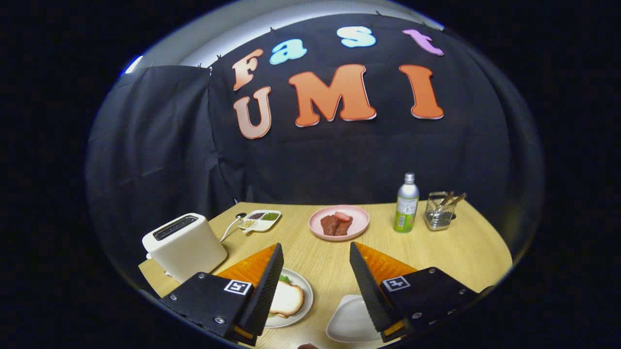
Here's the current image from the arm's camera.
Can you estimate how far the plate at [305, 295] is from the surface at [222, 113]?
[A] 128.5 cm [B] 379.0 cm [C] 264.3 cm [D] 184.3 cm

A

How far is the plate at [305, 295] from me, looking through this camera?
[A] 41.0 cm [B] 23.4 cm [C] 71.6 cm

B

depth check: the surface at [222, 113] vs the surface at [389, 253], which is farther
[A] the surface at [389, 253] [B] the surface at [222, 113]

B

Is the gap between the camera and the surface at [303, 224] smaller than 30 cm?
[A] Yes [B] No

B

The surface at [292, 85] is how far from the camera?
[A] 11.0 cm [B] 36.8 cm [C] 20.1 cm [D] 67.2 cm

D

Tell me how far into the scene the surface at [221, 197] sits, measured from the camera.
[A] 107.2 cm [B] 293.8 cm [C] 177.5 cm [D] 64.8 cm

A

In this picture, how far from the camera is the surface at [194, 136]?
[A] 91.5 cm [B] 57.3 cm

A

